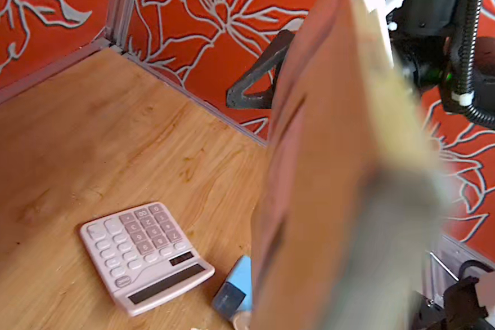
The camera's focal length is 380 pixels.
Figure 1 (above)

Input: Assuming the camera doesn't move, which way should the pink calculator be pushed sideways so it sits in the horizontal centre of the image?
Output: right
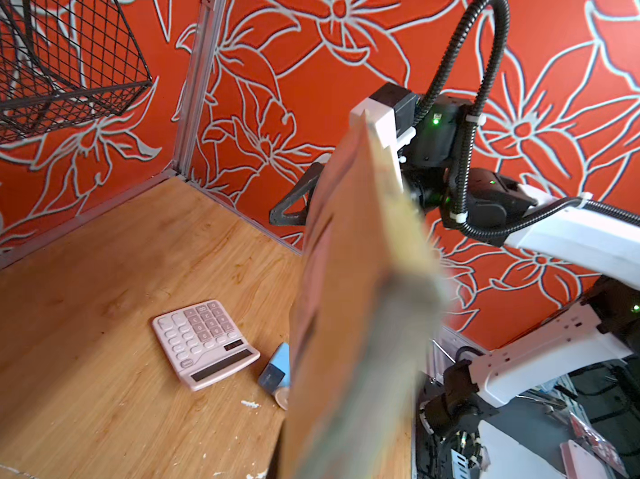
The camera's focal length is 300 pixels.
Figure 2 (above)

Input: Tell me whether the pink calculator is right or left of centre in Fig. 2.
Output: left
